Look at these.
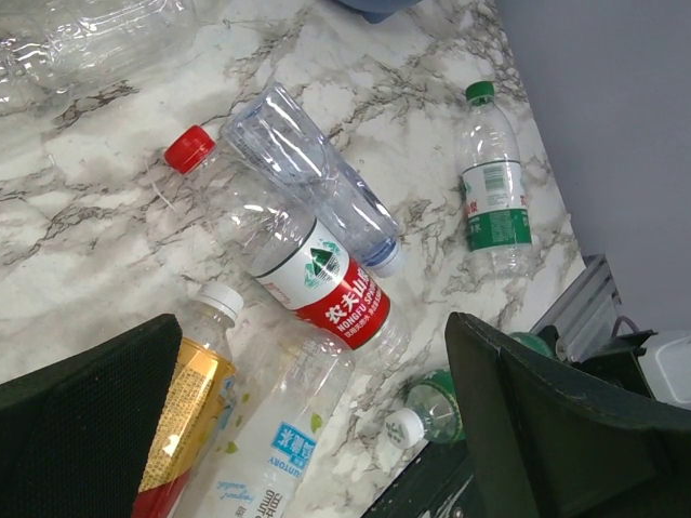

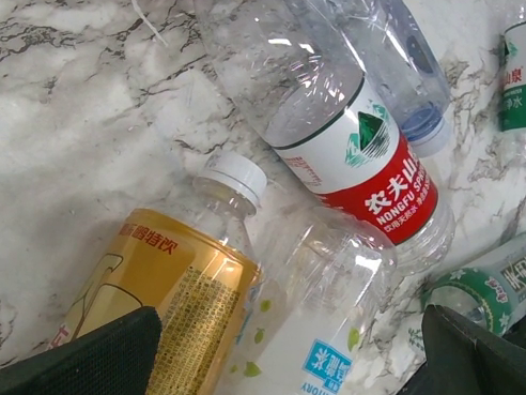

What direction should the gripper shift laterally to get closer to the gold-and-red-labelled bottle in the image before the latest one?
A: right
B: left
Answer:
B
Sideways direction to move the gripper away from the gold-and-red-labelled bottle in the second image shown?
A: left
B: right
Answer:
B
